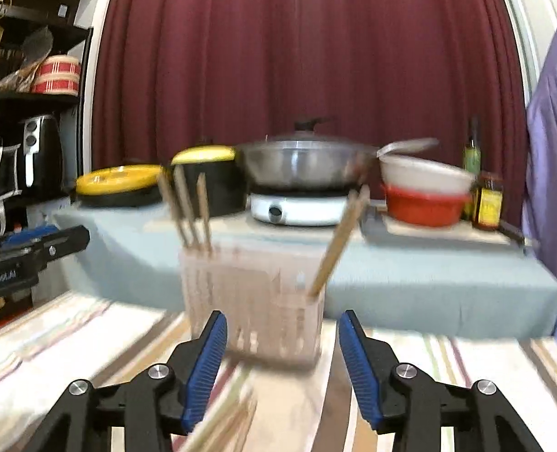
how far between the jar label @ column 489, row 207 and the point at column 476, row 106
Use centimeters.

48.2 centimeters

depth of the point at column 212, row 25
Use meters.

0.922 meters

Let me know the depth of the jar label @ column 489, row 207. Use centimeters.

47.6 centimeters

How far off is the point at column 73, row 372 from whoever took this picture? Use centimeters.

27.1 centimeters

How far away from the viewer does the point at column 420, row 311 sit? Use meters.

0.413 meters

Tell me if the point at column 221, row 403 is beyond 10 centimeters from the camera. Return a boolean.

True

